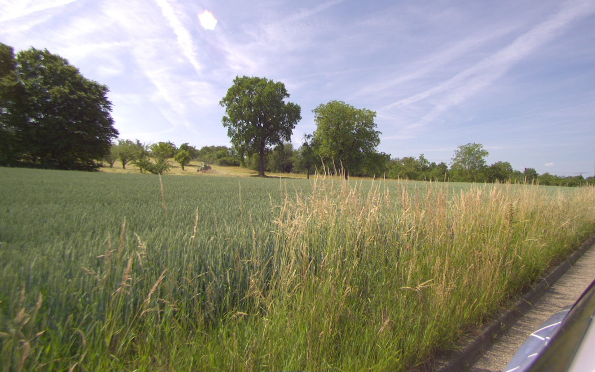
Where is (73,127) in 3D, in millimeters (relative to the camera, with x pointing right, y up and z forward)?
(-22614, 5455, 31597)

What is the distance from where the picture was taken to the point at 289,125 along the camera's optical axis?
5915 centimetres

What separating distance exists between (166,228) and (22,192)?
16.4 ft

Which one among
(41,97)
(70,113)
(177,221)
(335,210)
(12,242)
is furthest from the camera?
(70,113)

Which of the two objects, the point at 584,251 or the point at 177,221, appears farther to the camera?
the point at 584,251

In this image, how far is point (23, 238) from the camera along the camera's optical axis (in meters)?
3.15

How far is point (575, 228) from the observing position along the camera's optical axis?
7.17 m

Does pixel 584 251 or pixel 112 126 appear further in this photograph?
pixel 112 126

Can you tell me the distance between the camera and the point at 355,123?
61889 mm

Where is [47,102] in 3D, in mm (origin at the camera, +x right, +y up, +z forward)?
(-24130, 7581, 30133)

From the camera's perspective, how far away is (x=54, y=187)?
8.19 metres

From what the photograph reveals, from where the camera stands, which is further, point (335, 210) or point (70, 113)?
point (70, 113)

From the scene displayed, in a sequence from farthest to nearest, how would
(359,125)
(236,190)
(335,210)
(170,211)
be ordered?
(359,125)
(236,190)
(335,210)
(170,211)

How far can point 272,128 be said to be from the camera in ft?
214

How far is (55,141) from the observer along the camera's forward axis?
1259 inches

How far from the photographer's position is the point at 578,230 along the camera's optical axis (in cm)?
696

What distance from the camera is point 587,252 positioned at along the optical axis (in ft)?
22.7

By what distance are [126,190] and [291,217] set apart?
6.15 meters

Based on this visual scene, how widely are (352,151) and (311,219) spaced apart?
53.3 m

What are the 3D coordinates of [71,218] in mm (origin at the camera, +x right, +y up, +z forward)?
(-2712, -424, 3751)

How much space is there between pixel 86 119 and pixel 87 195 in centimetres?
3324

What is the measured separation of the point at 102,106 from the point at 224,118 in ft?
90.7

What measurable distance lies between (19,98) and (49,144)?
676 centimetres
